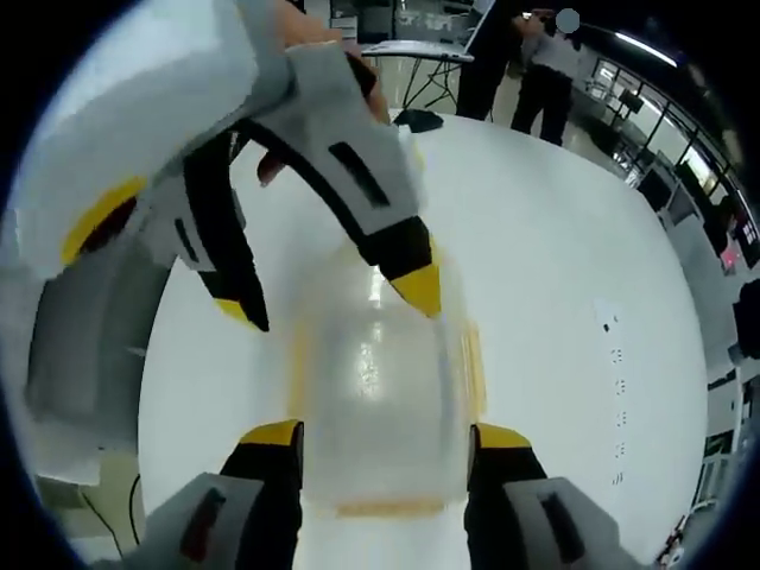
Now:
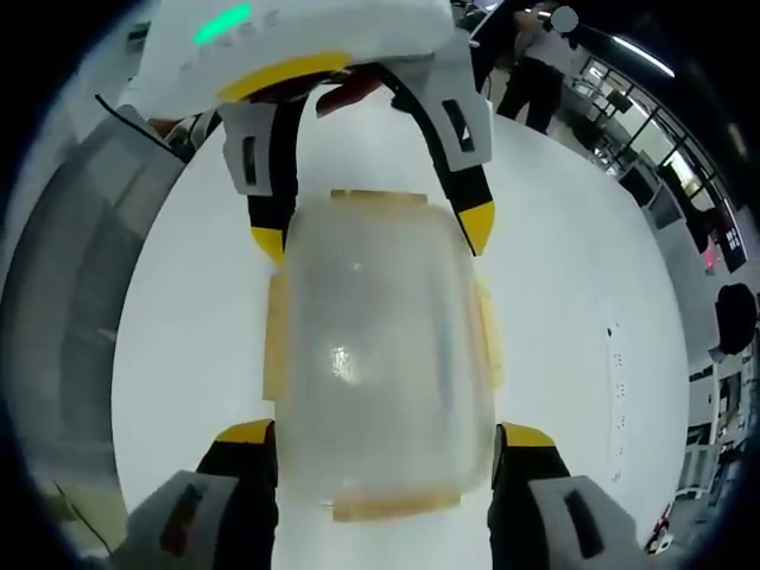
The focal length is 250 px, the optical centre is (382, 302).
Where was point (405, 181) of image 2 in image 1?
hidden
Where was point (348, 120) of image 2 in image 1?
hidden
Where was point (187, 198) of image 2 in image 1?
hidden
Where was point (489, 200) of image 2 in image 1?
moved
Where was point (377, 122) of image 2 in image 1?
hidden
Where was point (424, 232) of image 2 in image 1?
hidden
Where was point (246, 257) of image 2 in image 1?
[265, 261]
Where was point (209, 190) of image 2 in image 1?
hidden
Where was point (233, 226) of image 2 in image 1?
[256, 237]
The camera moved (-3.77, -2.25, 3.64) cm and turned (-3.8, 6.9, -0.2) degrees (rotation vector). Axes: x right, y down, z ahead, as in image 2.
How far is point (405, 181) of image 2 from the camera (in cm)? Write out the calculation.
Match in image 1: hidden, so can't triangulate
Depth ~ 25.3 cm
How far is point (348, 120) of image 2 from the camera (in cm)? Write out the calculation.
Match in image 1: hidden, so can't triangulate
Depth ~ 29.5 cm
